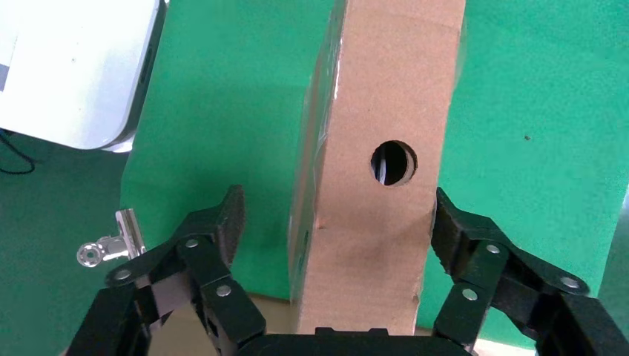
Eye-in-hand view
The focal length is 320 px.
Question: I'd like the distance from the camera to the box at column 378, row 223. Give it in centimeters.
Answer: It's 12.6 centimeters away.

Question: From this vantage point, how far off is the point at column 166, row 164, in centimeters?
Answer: Looks like 36.9 centimeters.

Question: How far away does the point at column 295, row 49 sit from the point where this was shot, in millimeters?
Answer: 375 millimeters from the camera.

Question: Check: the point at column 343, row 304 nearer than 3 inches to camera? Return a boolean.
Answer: False

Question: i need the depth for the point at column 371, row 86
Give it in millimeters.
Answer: 124 millimeters, roughly.

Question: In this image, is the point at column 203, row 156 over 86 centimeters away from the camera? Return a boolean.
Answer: False

